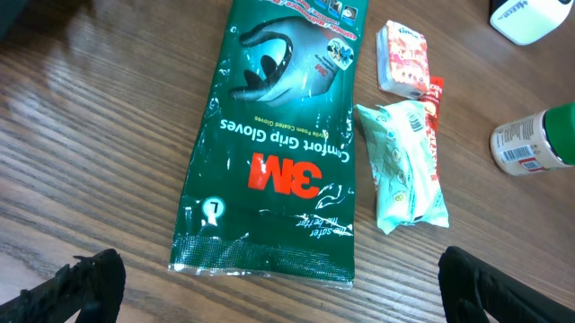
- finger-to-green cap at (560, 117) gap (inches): 14.0
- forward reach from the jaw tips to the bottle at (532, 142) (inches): 8.9
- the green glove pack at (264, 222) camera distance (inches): 8.5
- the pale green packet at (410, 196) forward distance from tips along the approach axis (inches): 5.4
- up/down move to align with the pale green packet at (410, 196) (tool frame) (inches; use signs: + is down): +2.4
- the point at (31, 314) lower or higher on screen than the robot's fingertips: lower
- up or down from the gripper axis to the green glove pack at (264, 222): down
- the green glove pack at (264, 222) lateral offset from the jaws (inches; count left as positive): +0.7
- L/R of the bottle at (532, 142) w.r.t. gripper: right
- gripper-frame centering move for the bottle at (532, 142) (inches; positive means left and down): (-10.7, +1.9)
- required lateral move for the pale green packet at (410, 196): right
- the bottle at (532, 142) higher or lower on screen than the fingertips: higher
